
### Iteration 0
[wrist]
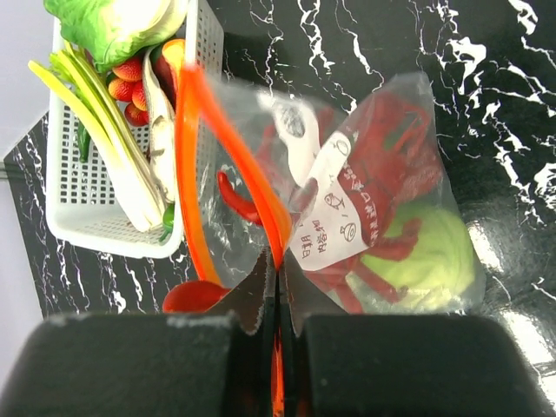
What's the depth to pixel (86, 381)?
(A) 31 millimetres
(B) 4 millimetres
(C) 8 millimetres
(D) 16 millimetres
A
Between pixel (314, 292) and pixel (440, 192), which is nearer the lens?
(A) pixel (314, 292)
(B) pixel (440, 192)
A
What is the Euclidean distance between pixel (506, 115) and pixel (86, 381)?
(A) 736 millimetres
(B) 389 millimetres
B

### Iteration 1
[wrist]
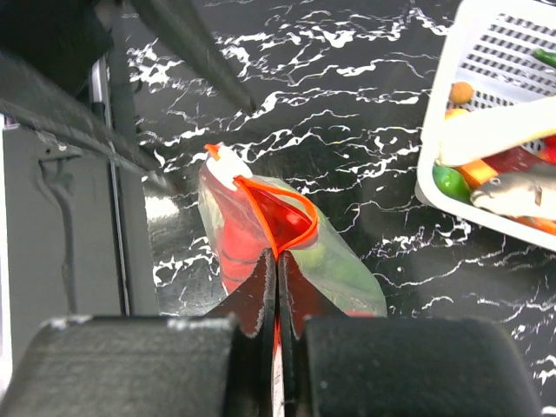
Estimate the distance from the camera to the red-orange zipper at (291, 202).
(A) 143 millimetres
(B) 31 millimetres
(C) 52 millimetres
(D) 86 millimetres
A
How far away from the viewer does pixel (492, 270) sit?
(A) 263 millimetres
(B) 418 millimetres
B

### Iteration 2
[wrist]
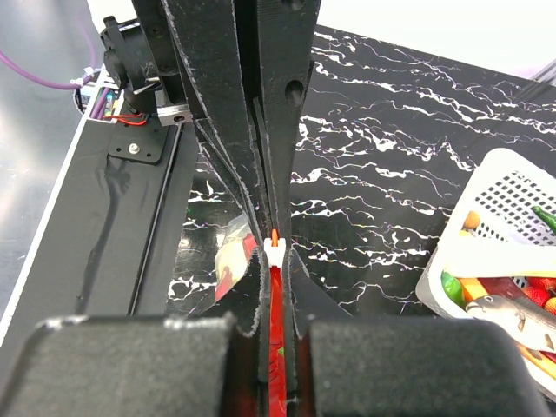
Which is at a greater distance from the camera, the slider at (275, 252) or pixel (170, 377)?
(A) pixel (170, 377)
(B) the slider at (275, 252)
B
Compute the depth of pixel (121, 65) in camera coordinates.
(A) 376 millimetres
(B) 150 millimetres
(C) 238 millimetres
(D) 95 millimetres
A
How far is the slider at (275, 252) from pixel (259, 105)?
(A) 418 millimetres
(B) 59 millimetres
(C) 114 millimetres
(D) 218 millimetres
B
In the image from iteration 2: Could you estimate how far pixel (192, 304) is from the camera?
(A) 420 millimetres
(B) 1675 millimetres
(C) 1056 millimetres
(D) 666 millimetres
A
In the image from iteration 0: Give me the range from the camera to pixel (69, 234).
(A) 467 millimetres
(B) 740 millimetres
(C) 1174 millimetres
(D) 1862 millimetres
A

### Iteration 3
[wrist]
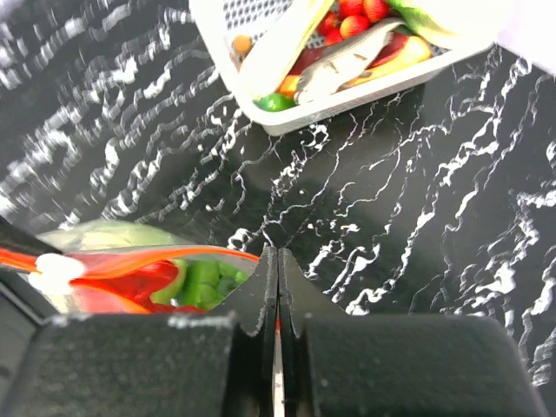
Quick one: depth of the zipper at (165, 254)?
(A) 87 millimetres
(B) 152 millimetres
B

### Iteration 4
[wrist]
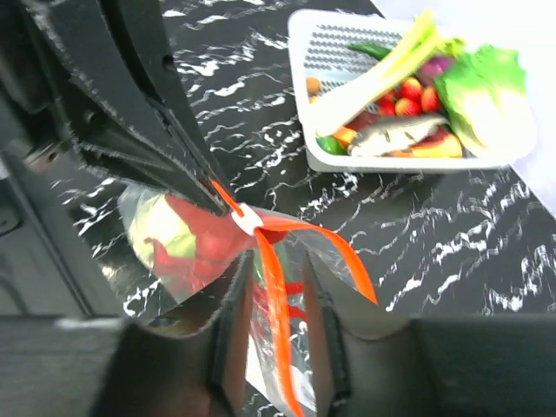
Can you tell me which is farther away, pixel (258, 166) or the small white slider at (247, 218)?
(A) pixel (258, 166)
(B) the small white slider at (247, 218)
A

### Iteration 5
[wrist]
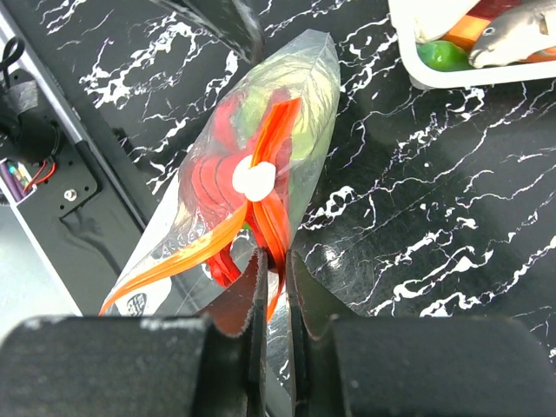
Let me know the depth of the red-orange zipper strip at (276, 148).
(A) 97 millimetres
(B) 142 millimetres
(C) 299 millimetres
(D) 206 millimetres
B
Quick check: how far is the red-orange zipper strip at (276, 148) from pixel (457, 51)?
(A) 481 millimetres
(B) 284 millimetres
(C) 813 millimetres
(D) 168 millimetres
B
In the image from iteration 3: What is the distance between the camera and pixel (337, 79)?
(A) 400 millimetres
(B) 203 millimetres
A
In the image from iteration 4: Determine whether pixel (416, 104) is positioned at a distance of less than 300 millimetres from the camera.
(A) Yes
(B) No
B
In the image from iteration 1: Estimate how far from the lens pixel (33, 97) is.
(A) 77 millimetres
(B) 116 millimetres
B
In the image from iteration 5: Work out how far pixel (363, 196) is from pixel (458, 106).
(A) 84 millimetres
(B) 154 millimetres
B
